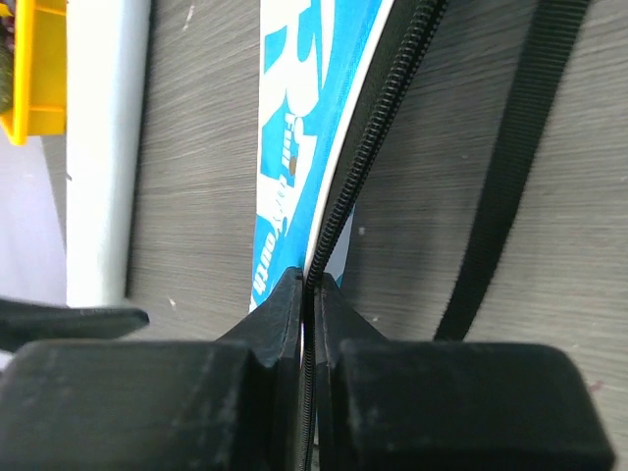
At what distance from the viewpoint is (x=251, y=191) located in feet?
1.042

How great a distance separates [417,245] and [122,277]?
1.296 feet

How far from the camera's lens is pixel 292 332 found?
0.089 m

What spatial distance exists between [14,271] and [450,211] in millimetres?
723

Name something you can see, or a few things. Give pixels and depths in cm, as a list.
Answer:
- black woven strap (509, 167): 19.4 cm

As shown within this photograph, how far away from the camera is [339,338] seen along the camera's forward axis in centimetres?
8.3

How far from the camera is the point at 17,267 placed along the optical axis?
64.2cm

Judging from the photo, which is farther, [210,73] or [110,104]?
[110,104]

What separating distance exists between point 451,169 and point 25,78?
0.488 metres

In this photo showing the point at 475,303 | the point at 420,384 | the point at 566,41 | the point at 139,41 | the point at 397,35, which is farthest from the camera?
the point at 139,41

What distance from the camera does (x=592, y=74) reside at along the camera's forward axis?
0.166m

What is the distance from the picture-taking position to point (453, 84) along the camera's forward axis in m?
0.203

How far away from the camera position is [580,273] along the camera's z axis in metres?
0.183

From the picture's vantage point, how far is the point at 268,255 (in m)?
0.247

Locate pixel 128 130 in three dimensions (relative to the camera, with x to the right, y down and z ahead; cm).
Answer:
(-18.7, -10.5, 38.0)

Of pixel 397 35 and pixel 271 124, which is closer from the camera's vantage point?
pixel 397 35

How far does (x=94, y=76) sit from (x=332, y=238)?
331 mm

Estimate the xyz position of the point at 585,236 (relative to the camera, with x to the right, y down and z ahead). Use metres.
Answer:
(0.127, 0.001, 0.179)
